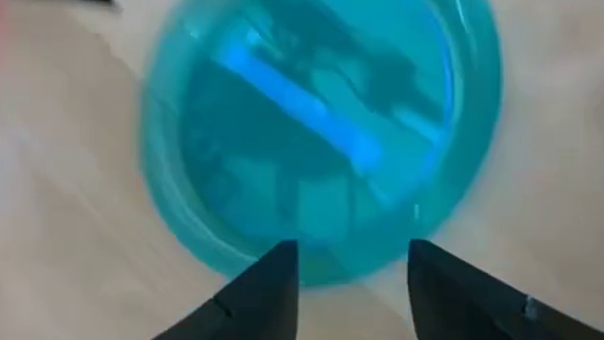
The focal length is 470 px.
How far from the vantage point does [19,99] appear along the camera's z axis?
28.3 cm

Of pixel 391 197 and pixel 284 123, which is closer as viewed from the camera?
pixel 391 197

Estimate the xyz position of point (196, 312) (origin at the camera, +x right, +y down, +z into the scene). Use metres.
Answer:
(-0.016, 0.021, 0.070)

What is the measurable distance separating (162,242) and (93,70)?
0.362 feet

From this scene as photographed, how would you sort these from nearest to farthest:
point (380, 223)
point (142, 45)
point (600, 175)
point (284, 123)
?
point (600, 175)
point (380, 223)
point (284, 123)
point (142, 45)

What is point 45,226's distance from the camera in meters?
0.254

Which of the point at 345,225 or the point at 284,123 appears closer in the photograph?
the point at 345,225

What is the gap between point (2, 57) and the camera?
29.8 cm

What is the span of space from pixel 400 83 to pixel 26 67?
0.761ft

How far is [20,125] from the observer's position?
0.278m

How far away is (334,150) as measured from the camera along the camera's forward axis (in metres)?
0.191

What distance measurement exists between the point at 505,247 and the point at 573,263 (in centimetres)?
2.1

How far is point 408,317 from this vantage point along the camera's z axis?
0.547ft

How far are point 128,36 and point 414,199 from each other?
178 millimetres

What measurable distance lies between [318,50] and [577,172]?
0.111 metres

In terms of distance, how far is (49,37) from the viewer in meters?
0.281

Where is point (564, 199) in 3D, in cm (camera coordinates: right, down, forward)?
(8.8, 1.0, 15.3)

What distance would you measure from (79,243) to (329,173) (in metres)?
0.142

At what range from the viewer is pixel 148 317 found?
21.4cm

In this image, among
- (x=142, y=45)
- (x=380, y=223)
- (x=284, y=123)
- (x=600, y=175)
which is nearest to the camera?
(x=600, y=175)

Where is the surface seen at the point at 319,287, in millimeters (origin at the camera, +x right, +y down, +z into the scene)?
(7, 47, 183)

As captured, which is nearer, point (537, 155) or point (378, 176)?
point (537, 155)

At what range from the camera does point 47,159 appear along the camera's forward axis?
10.34 inches
